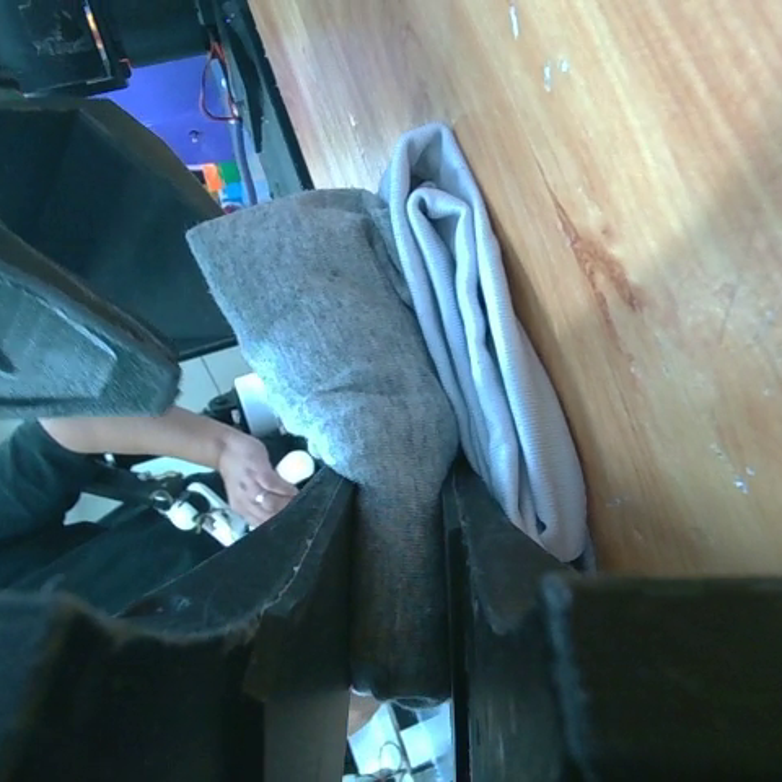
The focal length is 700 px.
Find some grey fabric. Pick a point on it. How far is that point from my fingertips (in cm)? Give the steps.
Where the fingertips would meet: at (404, 471), depth: about 14.9 cm
Grey fabric: at (308, 289), depth: about 13.2 cm
Forward = object depth - fingertip depth = 13.2 - 14.9 = -1.7 cm
Right of the fingertips: about -1.8 cm
Down from the fingertips: about -3.6 cm
Distance = sqrt(forward^2 + right^2 + down^2) = sqrt((-1.7)^2 + (-1.8)^2 + (-3.6)^2) = 4.4 cm
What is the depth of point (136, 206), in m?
0.185
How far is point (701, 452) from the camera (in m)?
0.084
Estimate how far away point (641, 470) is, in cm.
10.2
